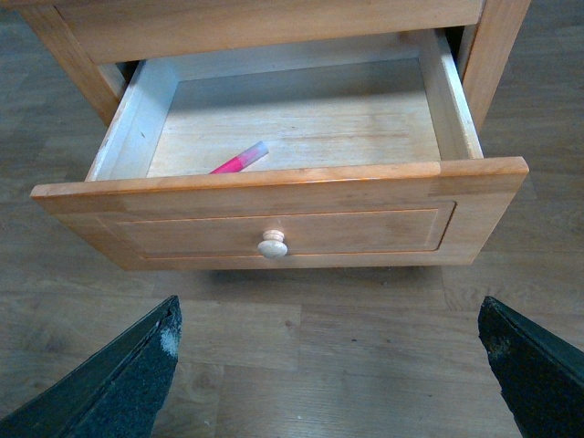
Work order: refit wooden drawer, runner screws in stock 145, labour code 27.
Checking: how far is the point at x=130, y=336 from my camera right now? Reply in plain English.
Looking through the camera, the point at x=130, y=336 is about 80 mm away.
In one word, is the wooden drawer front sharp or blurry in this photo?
Sharp
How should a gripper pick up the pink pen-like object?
Grip it gently across its narrow body and lift it straight up, clear of the wooden sides.
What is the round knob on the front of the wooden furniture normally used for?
It is gripped to pull the drawer open or push it shut.
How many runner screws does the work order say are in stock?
The work order says 145 runner screws are in stock.
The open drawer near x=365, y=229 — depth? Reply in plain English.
Looking through the camera, the open drawer near x=365, y=229 is about 297 mm away.
